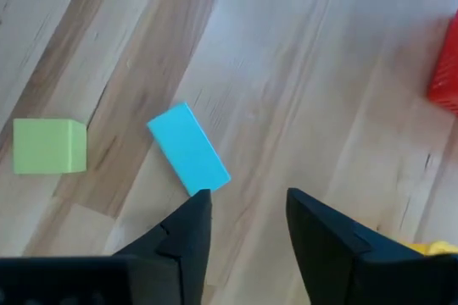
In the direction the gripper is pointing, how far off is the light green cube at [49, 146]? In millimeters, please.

47

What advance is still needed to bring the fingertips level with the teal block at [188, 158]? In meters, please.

0.072

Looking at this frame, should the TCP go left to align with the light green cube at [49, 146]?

yes

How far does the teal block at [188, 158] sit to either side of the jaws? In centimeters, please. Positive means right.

-3.5

